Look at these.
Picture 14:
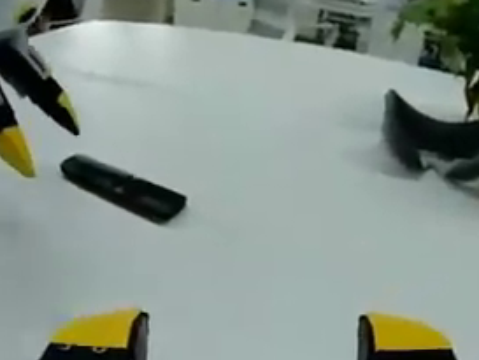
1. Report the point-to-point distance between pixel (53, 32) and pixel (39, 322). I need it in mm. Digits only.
1089
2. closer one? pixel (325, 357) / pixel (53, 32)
pixel (325, 357)
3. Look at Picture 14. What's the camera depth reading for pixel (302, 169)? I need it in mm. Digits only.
428
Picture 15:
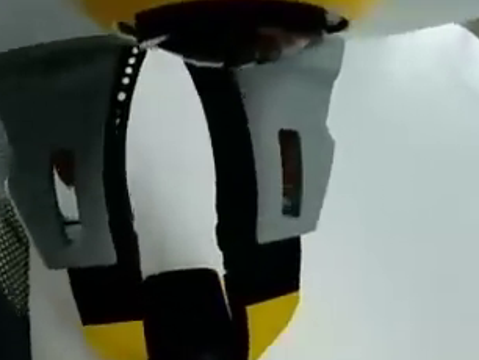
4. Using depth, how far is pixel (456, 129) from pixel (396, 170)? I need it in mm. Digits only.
153
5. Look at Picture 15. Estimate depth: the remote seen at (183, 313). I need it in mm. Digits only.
123
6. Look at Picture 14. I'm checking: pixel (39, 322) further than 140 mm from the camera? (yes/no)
Yes.
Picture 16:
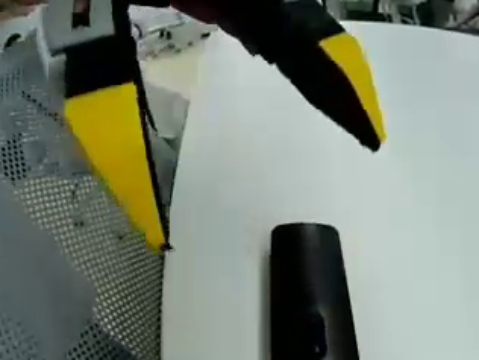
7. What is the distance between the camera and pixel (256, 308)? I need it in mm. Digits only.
149
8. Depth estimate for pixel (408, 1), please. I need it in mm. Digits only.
1661
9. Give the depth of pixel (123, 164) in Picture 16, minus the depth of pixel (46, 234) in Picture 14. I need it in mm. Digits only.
-210
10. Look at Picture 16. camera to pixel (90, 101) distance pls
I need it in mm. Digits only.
85
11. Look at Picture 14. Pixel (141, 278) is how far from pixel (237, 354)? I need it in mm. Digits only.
95
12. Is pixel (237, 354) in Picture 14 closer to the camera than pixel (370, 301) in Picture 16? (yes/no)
No.
